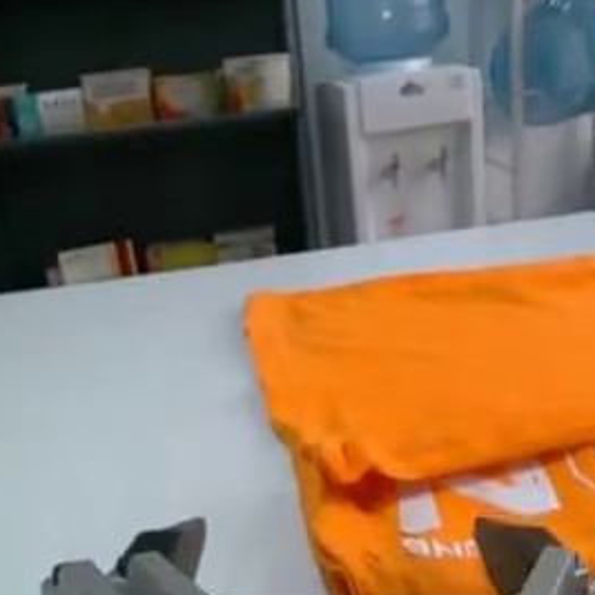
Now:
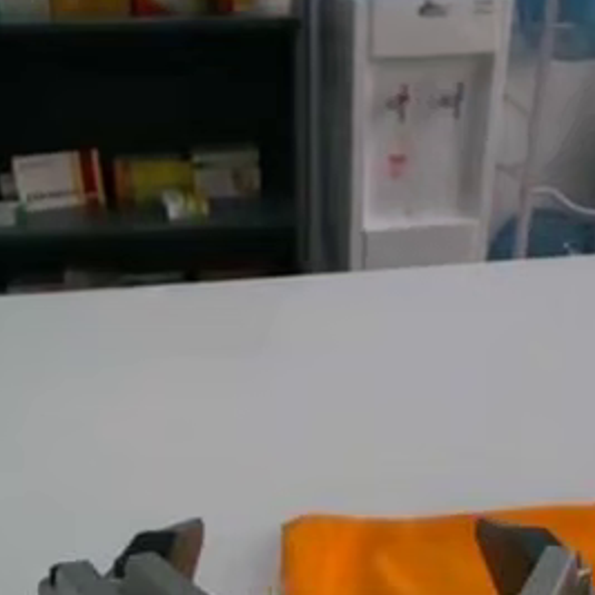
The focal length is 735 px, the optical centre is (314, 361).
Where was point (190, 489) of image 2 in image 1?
[219, 356]
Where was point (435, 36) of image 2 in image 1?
[417, 111]
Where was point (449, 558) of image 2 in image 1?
[395, 366]
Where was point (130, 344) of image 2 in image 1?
[171, 299]
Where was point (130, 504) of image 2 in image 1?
[178, 366]
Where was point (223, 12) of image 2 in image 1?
[233, 111]
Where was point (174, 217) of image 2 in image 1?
hidden
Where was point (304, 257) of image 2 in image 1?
hidden
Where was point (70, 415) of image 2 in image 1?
[132, 334]
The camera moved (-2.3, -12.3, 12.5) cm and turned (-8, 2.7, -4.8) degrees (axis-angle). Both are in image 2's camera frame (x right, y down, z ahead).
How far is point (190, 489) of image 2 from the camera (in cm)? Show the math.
Same point in image 1: (219, 356)
Lens distortion: small
Without the rotation = (219, 356) rotated by (8, -2.7, 4.8) degrees = (187, 243)
Parallax in y = 243 − 489 = -246 px
Pixels from centre = 243 − 361 = -118 px
Depth = (focal length × move down − pixels from centre × move ahead) ÷ parallax = (735 × (-12.3) − (-118) × 12.5) ÷ (-246) = (-9040.5 − (-1475)) ÷ (-246) = -7565.5 ÷ (-246) = 30.8 cm
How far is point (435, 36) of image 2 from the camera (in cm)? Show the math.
Same point in image 1: (417, 111)
Lens distortion: small
Without the rotation = (417, 111) rotated by (8, -2.7, 4.8) degrees = (413, 1)
Parallax in y = 1 − 36 = -35 px
Pixels from centre = 1 − 361 = -360 px
Depth = (focal length × move down − pixels from centre × move ahead) ÷ parallax = (735 × (-12.3) − (-360) × 12.5) ÷ (-35) = (-9040.5 − (-4500)) ÷ (-35) = -4540.5 ÷ (-35) = 129.7 cm
